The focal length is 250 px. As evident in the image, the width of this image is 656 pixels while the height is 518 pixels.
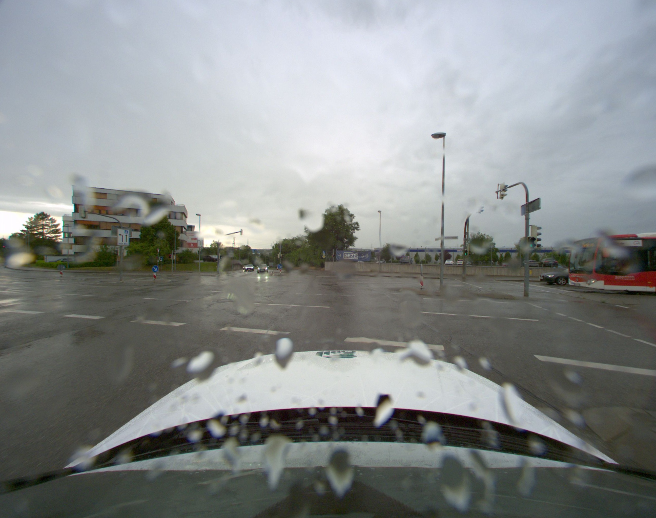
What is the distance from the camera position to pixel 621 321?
658cm

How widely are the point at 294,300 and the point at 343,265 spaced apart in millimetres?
27816

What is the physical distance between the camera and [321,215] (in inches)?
1710

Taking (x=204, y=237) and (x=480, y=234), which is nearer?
(x=204, y=237)

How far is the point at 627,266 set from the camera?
1208cm

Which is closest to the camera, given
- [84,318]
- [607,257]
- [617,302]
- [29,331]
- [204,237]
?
[29,331]

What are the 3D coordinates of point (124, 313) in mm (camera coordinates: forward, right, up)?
(7846, -6635, -1756)

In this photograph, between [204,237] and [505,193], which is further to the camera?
[204,237]

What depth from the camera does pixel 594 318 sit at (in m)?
6.74

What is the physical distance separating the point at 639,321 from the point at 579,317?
1.34 metres

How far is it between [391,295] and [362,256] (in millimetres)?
23886

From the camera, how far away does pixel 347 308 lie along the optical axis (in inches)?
311

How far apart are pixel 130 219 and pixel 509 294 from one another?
2634 inches

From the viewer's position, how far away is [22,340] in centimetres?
519

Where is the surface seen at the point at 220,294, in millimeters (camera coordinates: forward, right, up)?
(12268, -5621, -1815)

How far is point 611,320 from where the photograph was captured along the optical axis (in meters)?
6.64

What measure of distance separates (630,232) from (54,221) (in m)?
122

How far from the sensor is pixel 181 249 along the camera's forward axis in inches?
2248

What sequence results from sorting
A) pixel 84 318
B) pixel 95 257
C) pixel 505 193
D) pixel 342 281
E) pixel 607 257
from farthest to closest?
pixel 95 257, pixel 342 281, pixel 505 193, pixel 607 257, pixel 84 318

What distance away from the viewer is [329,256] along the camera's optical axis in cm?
4307

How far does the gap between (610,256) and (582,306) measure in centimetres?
619

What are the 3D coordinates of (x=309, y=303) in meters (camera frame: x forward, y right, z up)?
(9.19, -0.86, -1.68)

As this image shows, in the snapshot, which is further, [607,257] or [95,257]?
[95,257]
